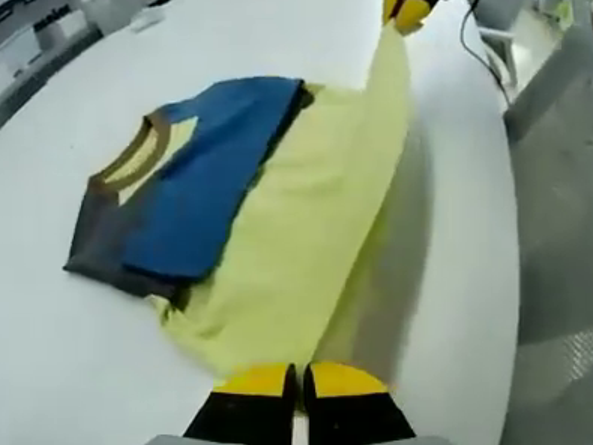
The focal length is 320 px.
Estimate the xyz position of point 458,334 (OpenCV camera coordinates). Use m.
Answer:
(0.113, 0.079, 0.193)

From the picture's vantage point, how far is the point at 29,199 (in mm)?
358

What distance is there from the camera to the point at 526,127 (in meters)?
0.315

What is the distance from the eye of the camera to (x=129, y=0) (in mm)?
1666

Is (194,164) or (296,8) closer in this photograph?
(194,164)

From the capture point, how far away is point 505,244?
0.749ft

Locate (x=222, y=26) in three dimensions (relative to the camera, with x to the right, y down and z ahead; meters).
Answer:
(-0.179, -0.467, 0.646)

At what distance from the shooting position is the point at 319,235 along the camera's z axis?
0.257m

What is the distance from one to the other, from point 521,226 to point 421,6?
238 millimetres

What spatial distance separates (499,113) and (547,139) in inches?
3.22

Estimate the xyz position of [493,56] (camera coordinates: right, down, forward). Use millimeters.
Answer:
(669, -565, 828)

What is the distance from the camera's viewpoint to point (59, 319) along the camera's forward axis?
236 mm

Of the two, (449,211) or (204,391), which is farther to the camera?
(449,211)

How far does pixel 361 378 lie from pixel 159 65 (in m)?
0.658

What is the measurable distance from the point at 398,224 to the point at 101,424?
294mm

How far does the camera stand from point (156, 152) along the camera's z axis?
1.151 feet

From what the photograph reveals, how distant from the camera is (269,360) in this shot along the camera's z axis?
20.1cm

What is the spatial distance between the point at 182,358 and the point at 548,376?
0.868 feet

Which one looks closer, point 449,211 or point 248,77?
point 449,211

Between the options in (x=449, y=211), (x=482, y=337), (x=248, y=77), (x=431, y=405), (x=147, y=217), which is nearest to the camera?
(x=431, y=405)

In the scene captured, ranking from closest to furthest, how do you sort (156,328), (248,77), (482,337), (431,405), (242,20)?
(431,405)
(482,337)
(156,328)
(248,77)
(242,20)

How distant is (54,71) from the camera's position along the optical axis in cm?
175.1

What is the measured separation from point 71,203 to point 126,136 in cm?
12.8
